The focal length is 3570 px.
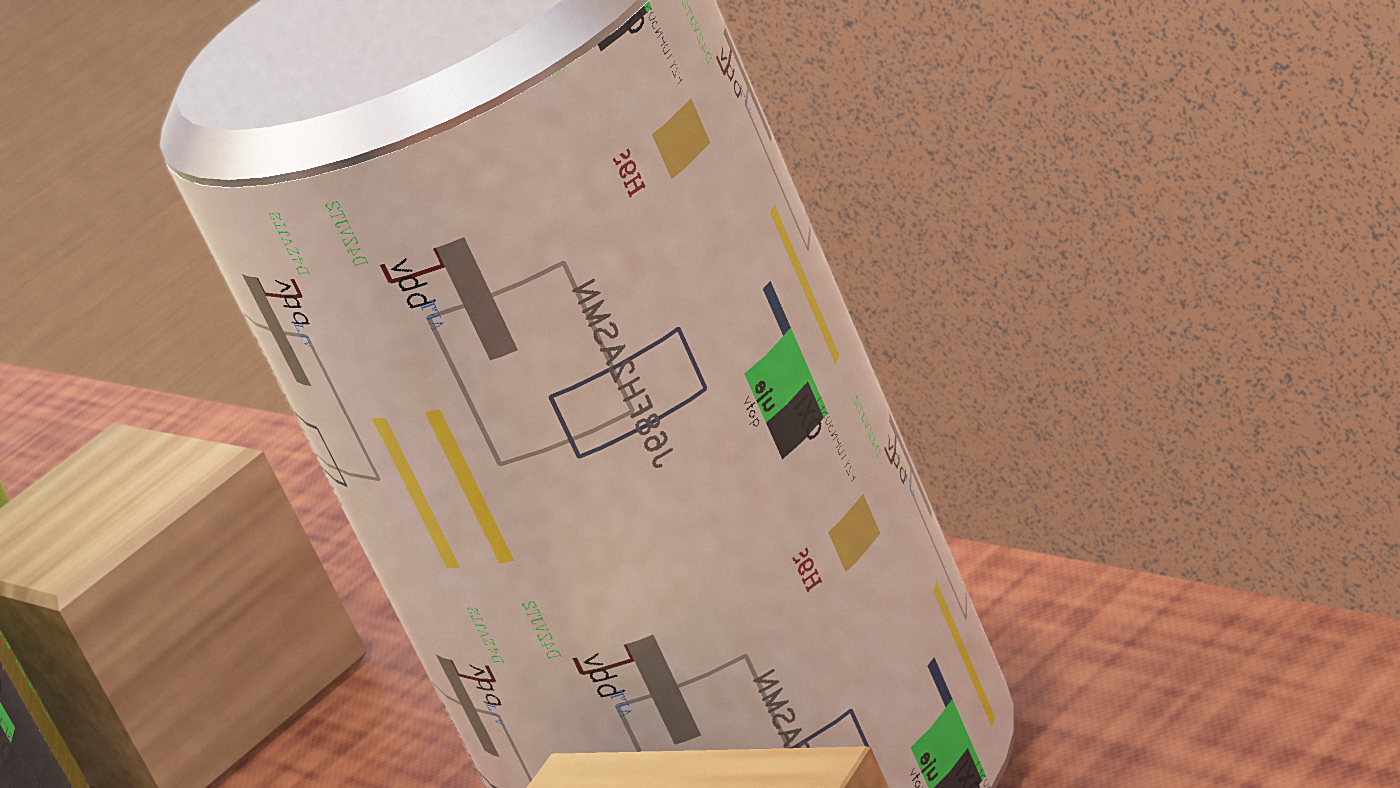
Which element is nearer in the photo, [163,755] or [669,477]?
[669,477]

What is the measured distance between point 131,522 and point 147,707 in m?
0.027

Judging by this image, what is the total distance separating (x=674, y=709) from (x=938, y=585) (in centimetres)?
4.0

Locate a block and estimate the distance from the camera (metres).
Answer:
(167,607), 0.523 metres

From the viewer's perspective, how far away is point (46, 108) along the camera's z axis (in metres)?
3.445

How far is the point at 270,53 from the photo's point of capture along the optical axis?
0.416 m

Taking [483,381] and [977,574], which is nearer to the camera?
[483,381]

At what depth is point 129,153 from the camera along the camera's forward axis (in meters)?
3.232

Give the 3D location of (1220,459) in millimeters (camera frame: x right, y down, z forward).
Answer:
(143, 18, 980)

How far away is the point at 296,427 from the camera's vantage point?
63.4cm

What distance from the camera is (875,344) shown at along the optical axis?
1.065 meters

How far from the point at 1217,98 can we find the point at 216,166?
0.531 meters

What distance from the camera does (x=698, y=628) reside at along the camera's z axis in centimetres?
41.5

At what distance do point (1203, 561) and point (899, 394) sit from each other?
11.2 cm

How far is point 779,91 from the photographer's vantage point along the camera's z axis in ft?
3.361

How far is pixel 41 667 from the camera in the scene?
1.736ft

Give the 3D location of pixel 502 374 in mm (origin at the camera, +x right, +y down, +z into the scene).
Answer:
(-22, -2, 399)
